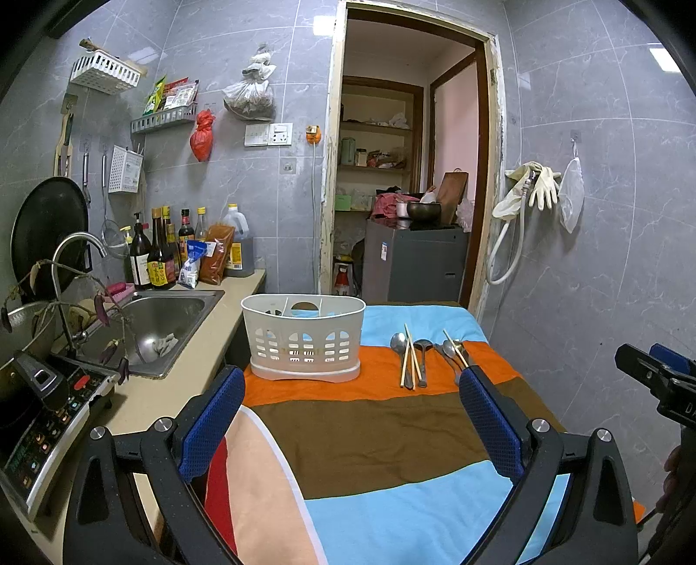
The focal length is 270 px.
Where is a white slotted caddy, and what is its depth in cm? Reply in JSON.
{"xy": [303, 337], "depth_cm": 38.2}
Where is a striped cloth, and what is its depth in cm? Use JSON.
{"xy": [370, 439], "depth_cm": 31.0}
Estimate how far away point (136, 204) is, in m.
0.73
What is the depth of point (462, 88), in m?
1.28
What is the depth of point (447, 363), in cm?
49.1
